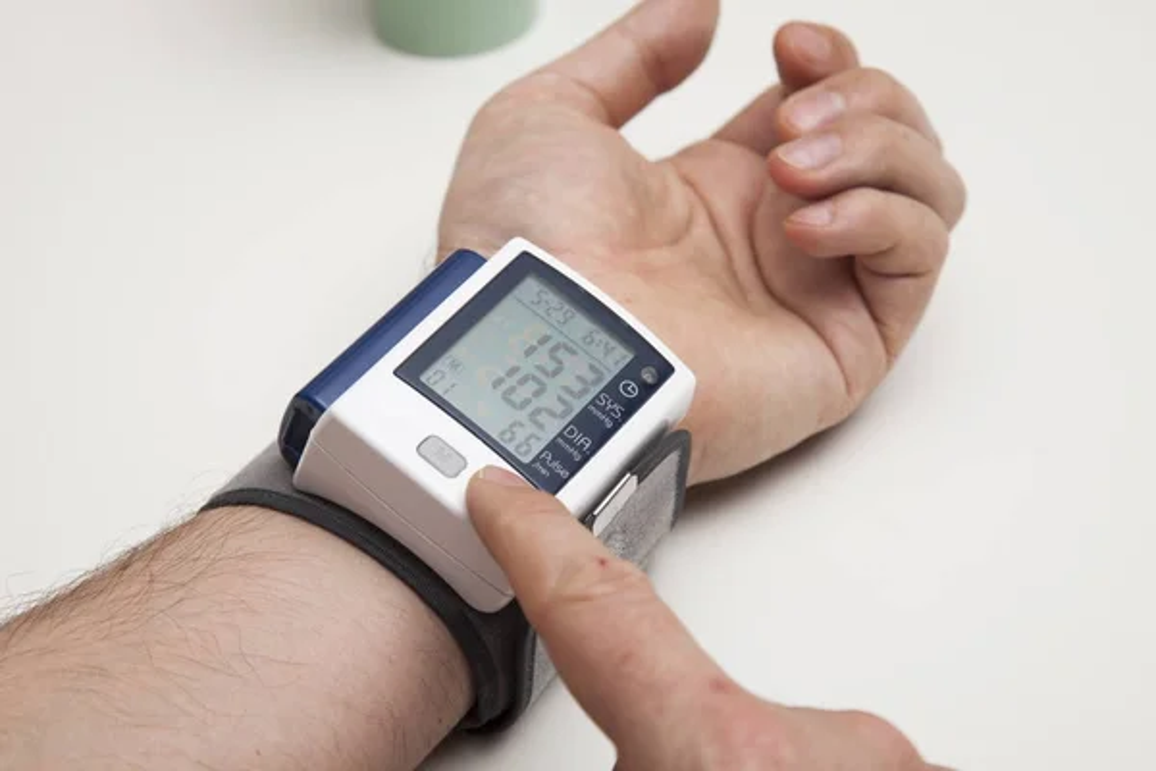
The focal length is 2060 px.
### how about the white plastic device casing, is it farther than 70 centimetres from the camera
Nope.

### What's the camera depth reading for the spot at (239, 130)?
60.6 centimetres.

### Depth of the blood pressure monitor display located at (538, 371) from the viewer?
42.9 centimetres.

